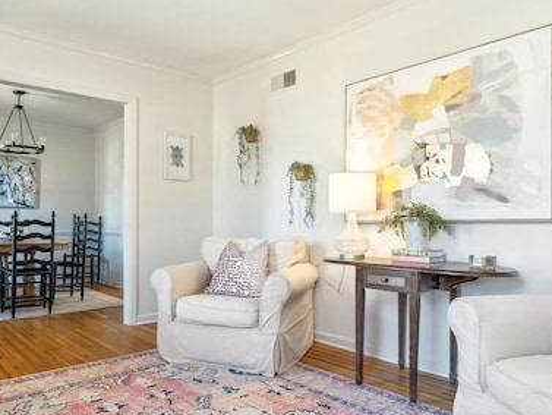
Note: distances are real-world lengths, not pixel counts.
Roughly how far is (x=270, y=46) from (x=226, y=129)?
98 cm

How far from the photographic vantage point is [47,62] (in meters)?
3.54

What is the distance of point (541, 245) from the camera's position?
2622 mm

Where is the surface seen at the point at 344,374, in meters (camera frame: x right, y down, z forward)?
(0.42, 1.05, 2.92)

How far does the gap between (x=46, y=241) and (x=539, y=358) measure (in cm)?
478

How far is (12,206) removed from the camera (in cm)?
605

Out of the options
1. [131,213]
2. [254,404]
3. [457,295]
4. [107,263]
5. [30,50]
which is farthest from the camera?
[107,263]

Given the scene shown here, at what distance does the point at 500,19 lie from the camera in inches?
110

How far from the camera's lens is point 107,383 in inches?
101

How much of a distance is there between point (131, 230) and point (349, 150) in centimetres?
205

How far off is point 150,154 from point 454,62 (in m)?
2.61

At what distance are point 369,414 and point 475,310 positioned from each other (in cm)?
82

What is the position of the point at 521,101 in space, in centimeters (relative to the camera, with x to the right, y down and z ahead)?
(132, -57, 269)

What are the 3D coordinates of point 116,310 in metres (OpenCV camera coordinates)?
(-1.70, 1.09, 4.66)

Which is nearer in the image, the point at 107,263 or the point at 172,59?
the point at 172,59

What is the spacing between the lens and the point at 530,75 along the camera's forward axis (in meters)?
2.67

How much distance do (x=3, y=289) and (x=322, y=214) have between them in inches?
133

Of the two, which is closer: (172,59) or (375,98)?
(375,98)

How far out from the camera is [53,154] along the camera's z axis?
21.2ft

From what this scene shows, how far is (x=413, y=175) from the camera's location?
3.13 metres

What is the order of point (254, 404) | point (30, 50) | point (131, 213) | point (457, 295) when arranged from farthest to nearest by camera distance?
1. point (131, 213)
2. point (30, 50)
3. point (457, 295)
4. point (254, 404)

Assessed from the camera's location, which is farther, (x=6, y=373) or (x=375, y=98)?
(x=375, y=98)

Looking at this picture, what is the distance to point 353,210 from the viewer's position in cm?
307
